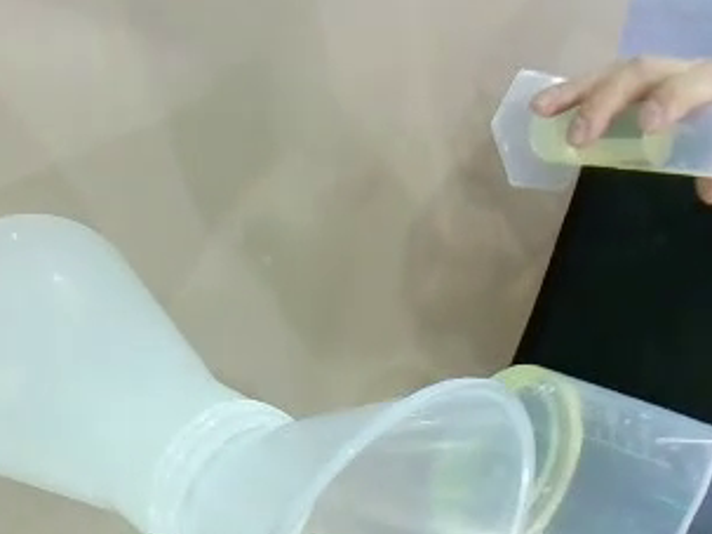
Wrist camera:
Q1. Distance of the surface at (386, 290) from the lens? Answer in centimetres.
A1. about 46 cm

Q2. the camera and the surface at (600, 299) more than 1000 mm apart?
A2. no

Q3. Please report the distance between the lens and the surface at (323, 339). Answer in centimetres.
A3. about 44 cm

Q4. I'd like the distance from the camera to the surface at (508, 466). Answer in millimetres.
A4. about 177 mm

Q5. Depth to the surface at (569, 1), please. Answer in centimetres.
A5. about 53 cm

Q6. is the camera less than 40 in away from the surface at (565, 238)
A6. yes

